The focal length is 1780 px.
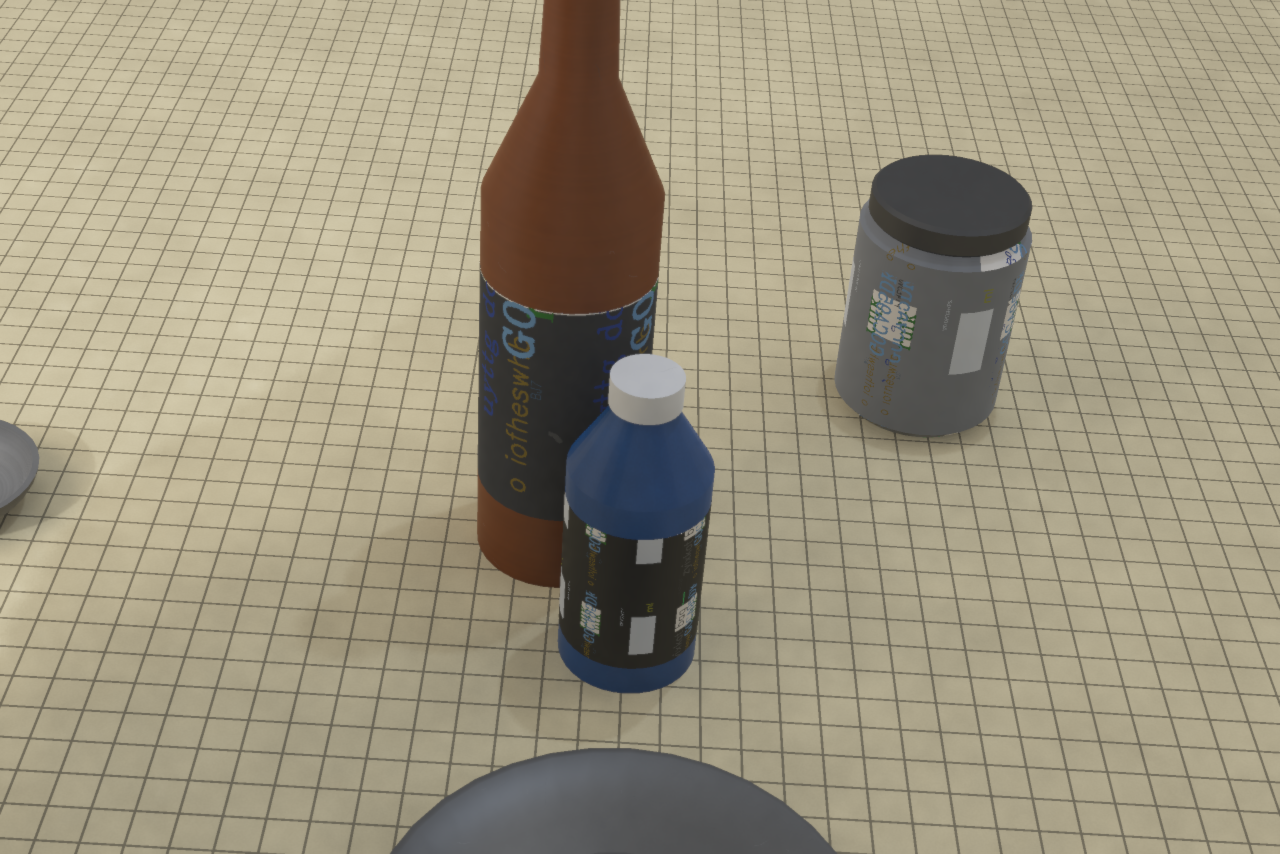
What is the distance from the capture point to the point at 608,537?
0.712 meters

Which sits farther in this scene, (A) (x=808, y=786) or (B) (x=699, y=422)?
(B) (x=699, y=422)

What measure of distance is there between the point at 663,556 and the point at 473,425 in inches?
8.58

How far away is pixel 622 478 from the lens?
27.57 inches

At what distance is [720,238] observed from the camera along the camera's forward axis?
1070 mm

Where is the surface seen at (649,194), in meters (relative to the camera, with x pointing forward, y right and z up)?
(0.715, 0.004, 0.094)

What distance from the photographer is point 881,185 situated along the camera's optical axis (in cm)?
87.7

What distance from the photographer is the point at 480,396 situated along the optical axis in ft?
2.562

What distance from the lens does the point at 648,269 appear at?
0.731 metres

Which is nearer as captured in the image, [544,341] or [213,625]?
[544,341]

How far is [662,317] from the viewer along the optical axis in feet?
3.270

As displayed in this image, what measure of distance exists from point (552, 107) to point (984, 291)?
10.74 inches

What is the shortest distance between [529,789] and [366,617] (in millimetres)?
135

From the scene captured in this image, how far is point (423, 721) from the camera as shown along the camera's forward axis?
741 mm

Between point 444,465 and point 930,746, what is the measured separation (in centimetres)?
28.0

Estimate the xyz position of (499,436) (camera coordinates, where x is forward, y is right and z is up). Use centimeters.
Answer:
(77.4, -6.1, -0.4)

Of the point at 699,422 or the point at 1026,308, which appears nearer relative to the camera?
the point at 699,422

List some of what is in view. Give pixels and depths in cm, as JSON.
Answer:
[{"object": "bottle", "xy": [635, 534], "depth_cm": 70.8}]
